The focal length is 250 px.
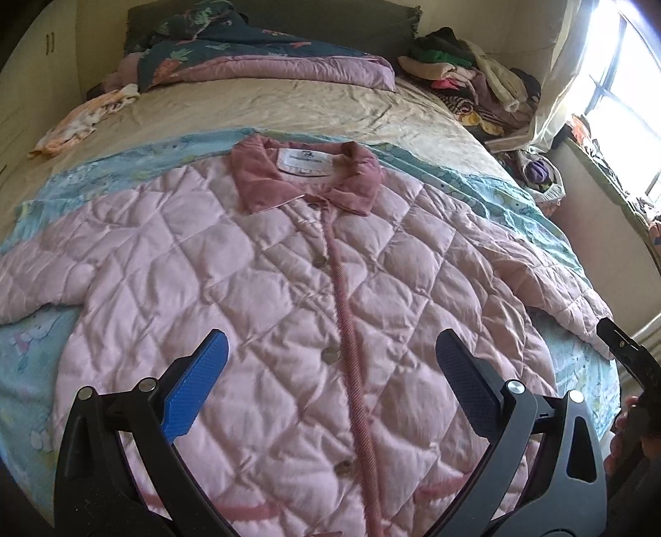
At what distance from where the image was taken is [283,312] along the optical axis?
222mm

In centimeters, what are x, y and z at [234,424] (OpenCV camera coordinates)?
(-7.0, 11.7, 14.9)

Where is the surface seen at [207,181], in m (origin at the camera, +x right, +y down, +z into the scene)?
(-0.169, -0.112, 0.309)

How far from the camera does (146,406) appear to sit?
0.165ft

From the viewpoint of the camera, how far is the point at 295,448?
0.481 ft

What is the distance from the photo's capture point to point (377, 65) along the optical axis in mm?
903

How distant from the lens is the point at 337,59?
2.834ft

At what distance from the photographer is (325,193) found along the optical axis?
340 mm

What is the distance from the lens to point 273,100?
0.639 meters

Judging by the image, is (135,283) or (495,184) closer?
(135,283)

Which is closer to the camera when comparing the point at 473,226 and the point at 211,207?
the point at 211,207

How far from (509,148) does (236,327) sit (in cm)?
174.3

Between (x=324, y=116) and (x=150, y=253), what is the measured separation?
569 mm

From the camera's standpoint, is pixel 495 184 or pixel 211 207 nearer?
pixel 211 207

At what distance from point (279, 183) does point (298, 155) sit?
0.095 meters

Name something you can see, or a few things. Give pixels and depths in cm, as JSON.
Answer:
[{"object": "pink quilted jacket", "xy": [289, 297], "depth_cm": 23.4}, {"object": "collar", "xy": [265, 180], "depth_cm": 32.0}, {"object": "bed", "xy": [268, 107], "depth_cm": 59.6}]

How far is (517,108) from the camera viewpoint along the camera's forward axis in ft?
3.440

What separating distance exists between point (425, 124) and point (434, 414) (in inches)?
32.82
